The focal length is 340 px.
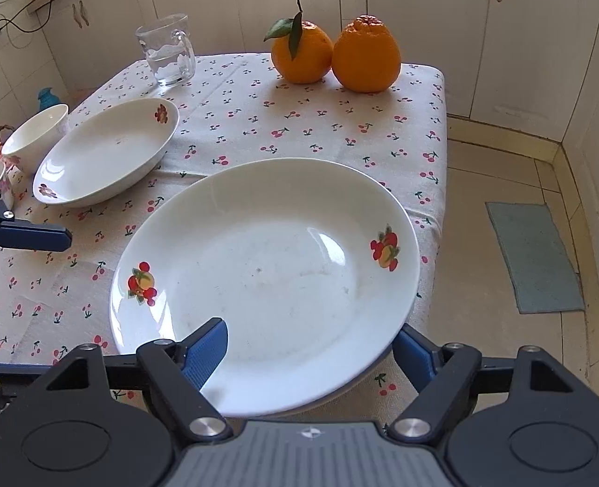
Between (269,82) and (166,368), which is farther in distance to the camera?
(269,82)

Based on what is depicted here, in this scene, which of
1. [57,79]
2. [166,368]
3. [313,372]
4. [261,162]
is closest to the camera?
[166,368]

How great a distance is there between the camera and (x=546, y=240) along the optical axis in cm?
84.2

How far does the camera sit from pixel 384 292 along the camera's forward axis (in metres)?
0.164

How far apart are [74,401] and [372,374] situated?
0.157m

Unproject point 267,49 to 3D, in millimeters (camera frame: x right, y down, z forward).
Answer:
(-119, -701, 1114)

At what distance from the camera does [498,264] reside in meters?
0.822

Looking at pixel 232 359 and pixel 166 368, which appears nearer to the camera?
pixel 166 368

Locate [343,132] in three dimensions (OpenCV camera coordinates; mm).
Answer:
(43, -108, 325)

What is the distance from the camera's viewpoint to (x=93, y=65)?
4.474 ft

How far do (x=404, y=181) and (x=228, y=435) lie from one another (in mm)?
258

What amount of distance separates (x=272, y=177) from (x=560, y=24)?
1090 mm

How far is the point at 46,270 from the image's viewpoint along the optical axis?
0.254 metres

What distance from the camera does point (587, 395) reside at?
0.052m

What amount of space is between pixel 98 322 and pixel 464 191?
1.040 m

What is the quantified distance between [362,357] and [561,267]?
3.168ft

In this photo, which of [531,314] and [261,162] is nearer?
[261,162]

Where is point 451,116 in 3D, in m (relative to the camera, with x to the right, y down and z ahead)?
(0.534, -0.448, 1.085)

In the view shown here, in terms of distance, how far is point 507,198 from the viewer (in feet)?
3.134

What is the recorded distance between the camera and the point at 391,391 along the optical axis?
0.174 metres

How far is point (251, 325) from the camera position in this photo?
17.8cm

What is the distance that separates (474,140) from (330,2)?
2.287ft

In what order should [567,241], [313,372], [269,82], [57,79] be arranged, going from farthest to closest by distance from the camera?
1. [57,79]
2. [567,241]
3. [269,82]
4. [313,372]
